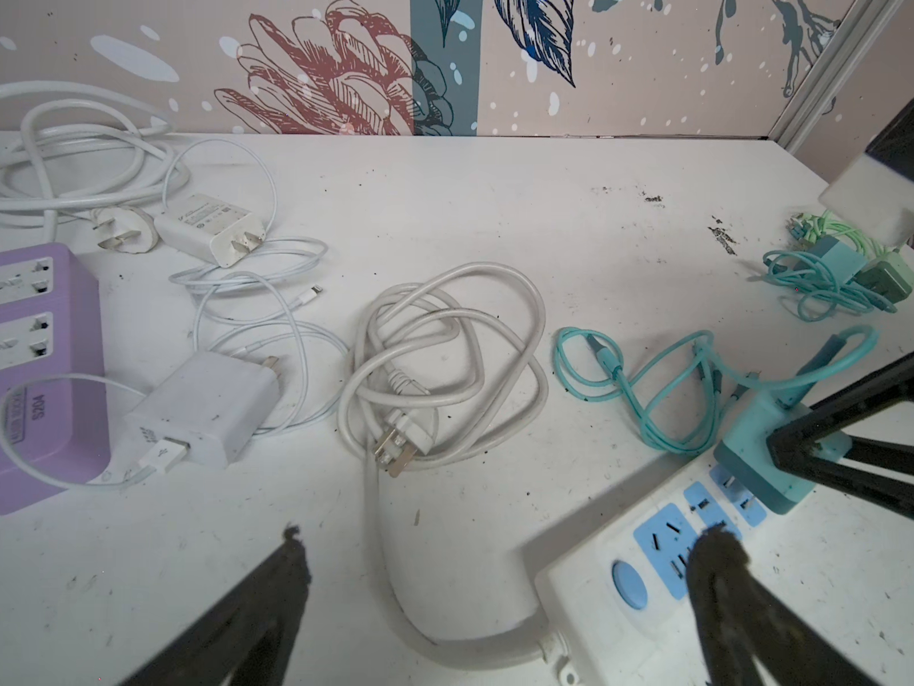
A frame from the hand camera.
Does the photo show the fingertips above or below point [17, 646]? The fingertips appear above point [17, 646] in the photo.
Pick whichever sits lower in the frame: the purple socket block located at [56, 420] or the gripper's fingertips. The gripper's fingertips are lower in the frame.
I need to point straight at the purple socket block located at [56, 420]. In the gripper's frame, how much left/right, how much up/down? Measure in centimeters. The alignment correction needed for the purple socket block located at [56, 420] in the gripper's own frame is 21.7 centimeters to the left and 3.4 centimeters down.
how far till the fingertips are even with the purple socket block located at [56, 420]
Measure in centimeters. 9.5 centimeters from the fingertips.
